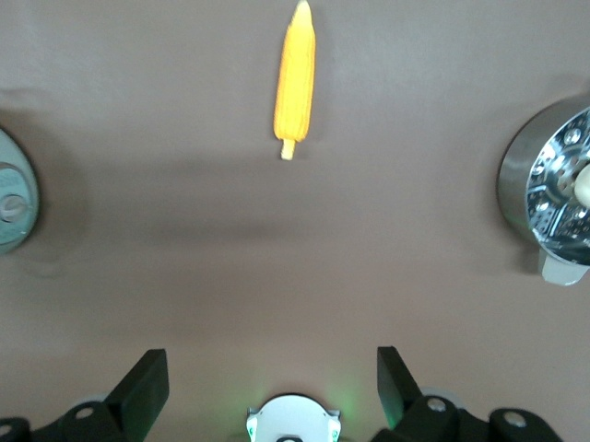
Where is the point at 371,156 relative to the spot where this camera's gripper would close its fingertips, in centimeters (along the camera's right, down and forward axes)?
(12.4, -16.1, 37.8)

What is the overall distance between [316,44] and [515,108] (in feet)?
0.99

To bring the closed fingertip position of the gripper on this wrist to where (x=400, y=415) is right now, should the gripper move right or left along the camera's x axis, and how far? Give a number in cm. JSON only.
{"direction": "right", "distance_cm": 4.5}

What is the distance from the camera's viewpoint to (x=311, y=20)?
1.543 feet

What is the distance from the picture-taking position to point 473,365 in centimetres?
64.6

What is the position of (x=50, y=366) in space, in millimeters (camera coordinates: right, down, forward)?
(-488, 286, 697)

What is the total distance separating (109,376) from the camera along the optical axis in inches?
27.50

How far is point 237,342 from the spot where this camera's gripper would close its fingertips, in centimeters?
52.8

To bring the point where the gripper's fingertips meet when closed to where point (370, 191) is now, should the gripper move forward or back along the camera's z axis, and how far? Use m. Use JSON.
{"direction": "forward", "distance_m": 0.395}

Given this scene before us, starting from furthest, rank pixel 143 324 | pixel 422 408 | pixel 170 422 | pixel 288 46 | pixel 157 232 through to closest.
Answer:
pixel 170 422
pixel 143 324
pixel 157 232
pixel 288 46
pixel 422 408

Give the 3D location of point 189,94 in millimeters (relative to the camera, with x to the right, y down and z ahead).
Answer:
(-161, -191, 529)

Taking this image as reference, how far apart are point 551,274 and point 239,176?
511 millimetres

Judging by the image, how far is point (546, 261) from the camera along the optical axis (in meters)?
0.54

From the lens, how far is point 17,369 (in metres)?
0.70

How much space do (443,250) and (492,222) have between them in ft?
0.28

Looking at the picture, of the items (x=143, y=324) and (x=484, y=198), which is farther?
(x=143, y=324)

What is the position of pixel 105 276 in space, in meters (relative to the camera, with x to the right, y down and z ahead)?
(-0.341, 0.097, 0.629)

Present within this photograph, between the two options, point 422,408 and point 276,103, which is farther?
point 276,103

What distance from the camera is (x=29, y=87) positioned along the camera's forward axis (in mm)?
538

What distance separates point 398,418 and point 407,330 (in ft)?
1.81

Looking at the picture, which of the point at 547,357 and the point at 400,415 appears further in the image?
the point at 547,357

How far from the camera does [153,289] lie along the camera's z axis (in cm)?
63.2

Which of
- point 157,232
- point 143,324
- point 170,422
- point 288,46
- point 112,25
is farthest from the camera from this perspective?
point 170,422

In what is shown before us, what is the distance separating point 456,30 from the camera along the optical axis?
485mm

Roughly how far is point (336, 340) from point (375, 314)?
0.282ft

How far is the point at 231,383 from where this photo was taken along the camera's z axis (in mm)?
687

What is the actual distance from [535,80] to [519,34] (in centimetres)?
6.7
